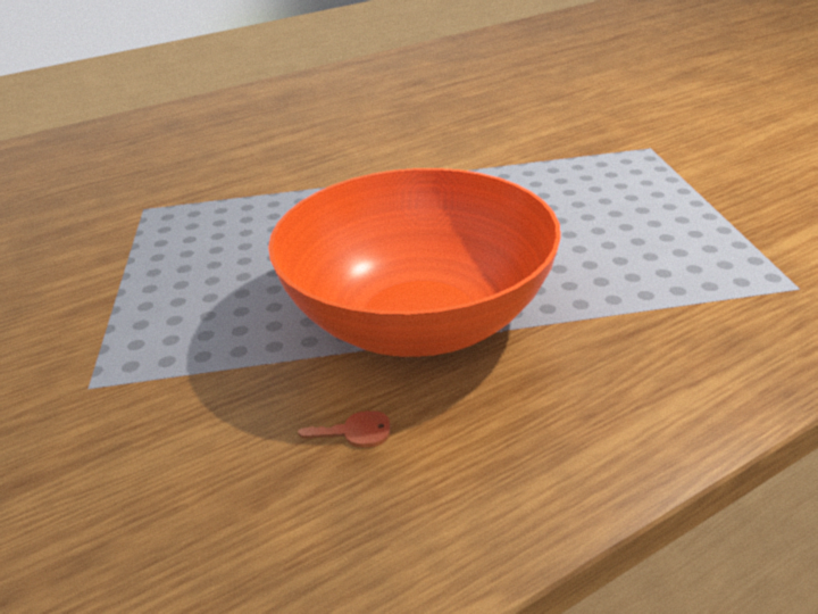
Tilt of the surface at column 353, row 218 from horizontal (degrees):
64 deg
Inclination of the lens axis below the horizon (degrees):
35 deg
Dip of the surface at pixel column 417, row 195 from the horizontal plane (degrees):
68 deg
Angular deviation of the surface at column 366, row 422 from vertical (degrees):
90 deg
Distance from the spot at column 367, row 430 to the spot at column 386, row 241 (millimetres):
191 mm
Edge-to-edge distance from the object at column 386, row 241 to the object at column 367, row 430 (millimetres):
38 mm
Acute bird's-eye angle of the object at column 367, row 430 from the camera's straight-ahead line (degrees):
89 deg
